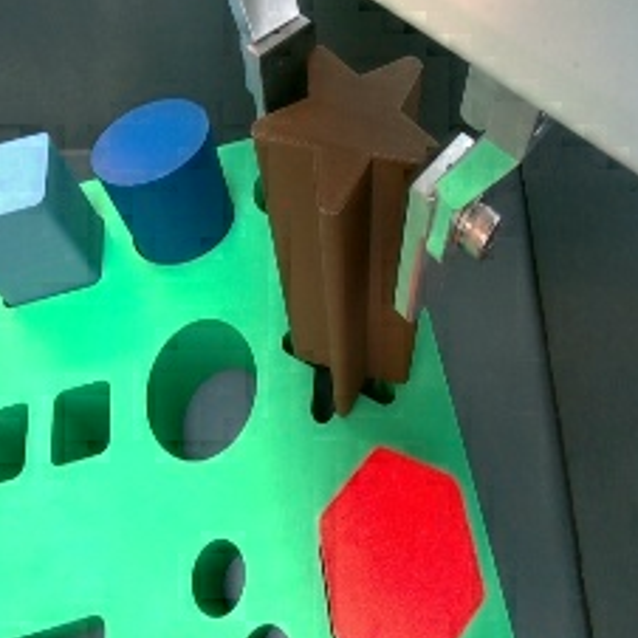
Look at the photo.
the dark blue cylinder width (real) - 5 centimeters
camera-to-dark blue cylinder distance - 19 centimeters
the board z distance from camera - 19 centimeters
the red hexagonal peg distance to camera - 13 centimeters
